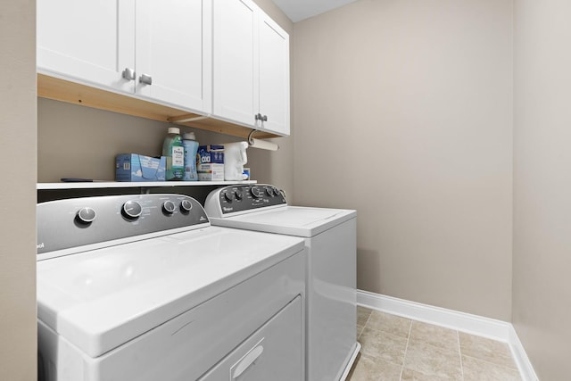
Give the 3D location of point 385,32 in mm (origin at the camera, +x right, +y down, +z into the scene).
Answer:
(839, -1319, 2248)

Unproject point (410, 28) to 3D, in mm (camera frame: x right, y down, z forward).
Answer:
(1000, -1295, 2146)

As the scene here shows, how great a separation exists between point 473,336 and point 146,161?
2403 millimetres

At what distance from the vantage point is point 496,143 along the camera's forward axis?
6.15 ft

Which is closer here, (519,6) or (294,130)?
(519,6)

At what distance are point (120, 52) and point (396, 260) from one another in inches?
89.3

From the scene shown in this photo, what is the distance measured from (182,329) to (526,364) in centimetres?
198

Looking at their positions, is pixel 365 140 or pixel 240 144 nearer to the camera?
pixel 240 144

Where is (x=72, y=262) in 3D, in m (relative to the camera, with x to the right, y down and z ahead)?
(-0.59, 0.20, 0.75)

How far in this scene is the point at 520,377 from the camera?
1527 mm

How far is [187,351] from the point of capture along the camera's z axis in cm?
56

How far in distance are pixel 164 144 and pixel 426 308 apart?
2.21 m

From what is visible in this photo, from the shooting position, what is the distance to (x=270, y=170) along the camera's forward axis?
94.9 inches

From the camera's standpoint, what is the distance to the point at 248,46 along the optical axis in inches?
61.2

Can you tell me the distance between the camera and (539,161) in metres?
1.37

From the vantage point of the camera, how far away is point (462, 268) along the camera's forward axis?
2.01 m

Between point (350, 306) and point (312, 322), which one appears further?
point (350, 306)

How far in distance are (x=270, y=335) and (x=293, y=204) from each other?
1958mm

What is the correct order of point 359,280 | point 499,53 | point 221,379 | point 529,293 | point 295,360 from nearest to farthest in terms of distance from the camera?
point 221,379 < point 295,360 < point 529,293 < point 499,53 < point 359,280

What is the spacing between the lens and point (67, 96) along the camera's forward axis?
1.06 meters

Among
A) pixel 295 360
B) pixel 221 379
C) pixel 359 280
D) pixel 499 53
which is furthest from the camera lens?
pixel 359 280

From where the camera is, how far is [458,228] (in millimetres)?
2012

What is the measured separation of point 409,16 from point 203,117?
1902 millimetres
